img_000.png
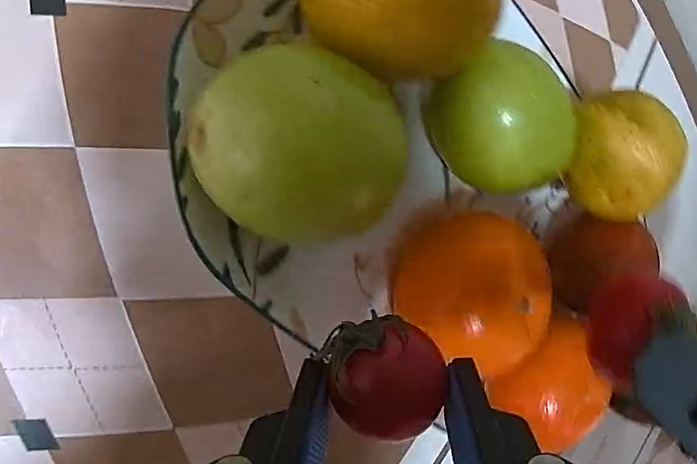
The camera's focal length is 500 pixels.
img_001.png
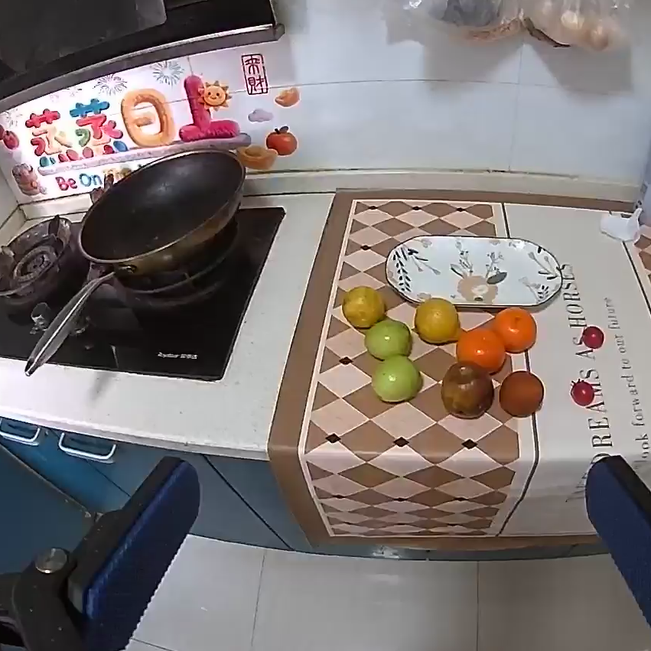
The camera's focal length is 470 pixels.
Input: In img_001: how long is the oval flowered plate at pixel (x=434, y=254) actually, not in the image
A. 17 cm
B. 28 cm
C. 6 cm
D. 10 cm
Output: B
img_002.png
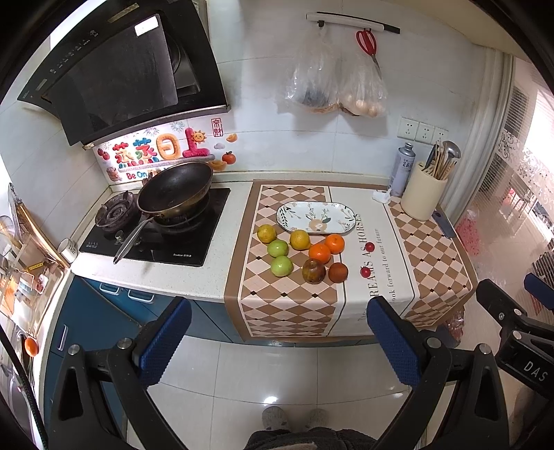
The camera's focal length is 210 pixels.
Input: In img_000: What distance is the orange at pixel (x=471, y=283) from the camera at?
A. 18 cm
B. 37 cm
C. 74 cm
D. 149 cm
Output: A
